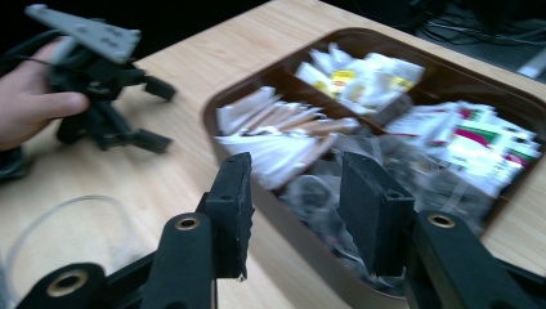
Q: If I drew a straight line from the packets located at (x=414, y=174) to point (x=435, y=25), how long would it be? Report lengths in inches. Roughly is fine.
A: 74 in
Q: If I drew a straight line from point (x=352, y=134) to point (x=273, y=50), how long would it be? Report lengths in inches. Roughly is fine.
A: 10 in
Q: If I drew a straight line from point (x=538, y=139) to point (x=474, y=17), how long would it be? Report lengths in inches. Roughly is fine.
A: 75 in
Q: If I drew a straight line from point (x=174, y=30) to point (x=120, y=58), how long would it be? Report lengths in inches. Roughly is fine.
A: 22 in
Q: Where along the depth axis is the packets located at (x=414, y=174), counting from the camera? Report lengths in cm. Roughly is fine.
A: 23 cm
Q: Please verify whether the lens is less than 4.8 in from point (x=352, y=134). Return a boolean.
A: False
